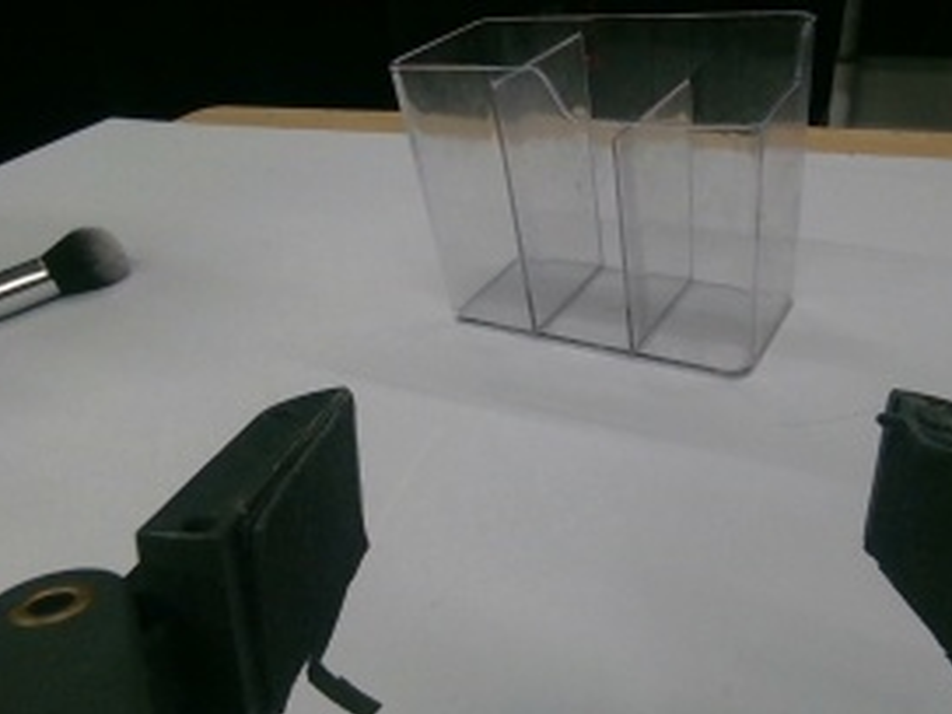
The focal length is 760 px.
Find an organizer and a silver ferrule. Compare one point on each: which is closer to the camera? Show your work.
Organizer: pixel (603, 127), depth ≈ 22.5 cm
Silver ferrule: pixel (12, 288), depth ≈ 37.1 cm
Compare the depths: 22.5 < 37.1
Answer: organizer
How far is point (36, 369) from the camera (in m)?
0.328
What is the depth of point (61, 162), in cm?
55.9
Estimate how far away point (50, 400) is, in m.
0.307
